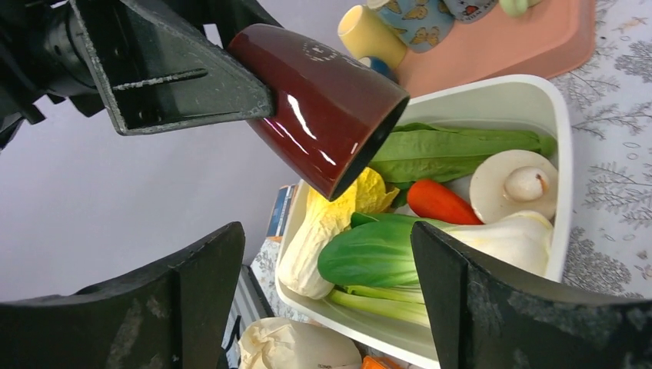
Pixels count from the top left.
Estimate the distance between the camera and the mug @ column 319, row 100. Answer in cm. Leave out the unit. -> 14.3
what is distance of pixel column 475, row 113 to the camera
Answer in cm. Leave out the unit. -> 36.9
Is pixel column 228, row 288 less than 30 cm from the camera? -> yes
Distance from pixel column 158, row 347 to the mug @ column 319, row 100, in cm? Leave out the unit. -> 10.7
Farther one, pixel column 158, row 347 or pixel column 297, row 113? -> pixel column 297, row 113
